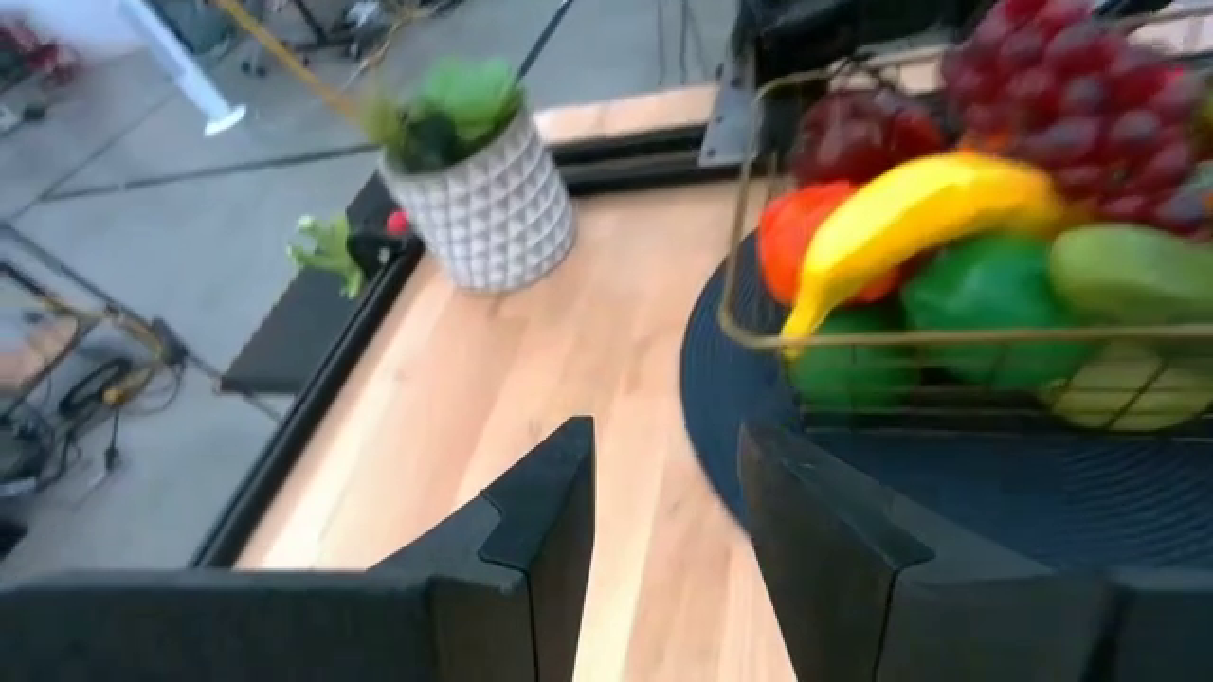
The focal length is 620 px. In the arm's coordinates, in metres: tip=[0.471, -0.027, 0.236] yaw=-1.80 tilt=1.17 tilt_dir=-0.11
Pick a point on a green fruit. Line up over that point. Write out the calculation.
Green fruit: pixel (848, 377)
Where the gripper would land: below the picture
Gap right in the picture ≈ 0.066 m
Gap up in the picture ≈ 0.139 m
Picture right, in the arm's axes = (cos(yaw), sin(yaw)) = (cos(-1.80), sin(-1.80)) = (-0.227, -0.974)
Picture up, in the arm's axes = (-sin(yaw), cos(yaw)) = (0.974, -0.227)
Move = gap right · picture right + gap up · picture up = 0.066 · (-0.227, -0.974) + 0.139 · (0.974, -0.227) = (0.120, -0.096) m
Goal = tip + move = (0.471, -0.027) + (0.120, -0.096) = (0.591, -0.123) m
Distance to move = √(0.120² + (-0.096)²) = 0.154 m
Already lined up (within 0.02 m)? 0.154 ≥ 0.02, so no
